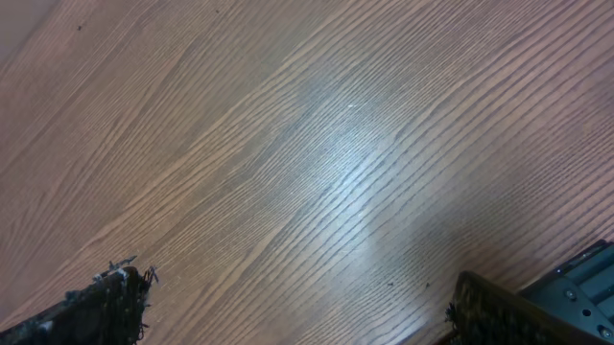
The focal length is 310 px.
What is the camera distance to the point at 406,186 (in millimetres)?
346

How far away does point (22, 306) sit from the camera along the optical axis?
49.5 cm

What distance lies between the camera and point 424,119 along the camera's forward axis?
0.346 m

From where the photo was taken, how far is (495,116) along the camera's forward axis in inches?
12.83

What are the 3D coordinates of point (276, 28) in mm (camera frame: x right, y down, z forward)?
(-36, -186, 403)

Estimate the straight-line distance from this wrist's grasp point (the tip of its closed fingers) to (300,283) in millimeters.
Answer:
295

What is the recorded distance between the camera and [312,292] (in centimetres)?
36.8

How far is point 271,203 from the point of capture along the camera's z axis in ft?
1.277

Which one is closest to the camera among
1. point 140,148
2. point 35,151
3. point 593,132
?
point 593,132

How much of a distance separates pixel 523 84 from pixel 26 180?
2.378 feet

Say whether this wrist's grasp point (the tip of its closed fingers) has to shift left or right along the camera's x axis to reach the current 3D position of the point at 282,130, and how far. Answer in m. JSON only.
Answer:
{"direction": "left", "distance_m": 0.027}

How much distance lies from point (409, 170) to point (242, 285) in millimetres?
248

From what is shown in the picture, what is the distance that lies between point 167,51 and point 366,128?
0.312 metres

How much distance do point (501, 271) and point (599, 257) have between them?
0.079m

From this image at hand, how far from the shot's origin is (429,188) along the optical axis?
339mm

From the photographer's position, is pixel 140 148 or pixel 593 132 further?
pixel 140 148

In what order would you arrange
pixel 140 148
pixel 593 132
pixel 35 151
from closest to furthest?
1. pixel 593 132
2. pixel 140 148
3. pixel 35 151

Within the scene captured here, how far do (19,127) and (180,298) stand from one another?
41.9 centimetres

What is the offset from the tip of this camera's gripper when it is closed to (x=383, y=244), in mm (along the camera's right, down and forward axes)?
(89, 48, 254)

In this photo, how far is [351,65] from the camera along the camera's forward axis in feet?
1.222

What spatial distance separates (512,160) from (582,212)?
3.05 inches

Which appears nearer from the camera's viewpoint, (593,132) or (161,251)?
(593,132)

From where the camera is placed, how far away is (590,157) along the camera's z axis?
30.0cm

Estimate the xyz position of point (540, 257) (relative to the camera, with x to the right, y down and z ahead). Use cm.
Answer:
(23.4, 8.6, 30.6)

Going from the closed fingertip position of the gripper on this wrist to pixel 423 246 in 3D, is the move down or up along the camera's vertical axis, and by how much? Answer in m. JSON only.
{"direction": "down", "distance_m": 0.047}

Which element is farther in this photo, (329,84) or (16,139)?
(16,139)

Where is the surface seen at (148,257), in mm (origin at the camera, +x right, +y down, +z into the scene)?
(-220, 121, 435)
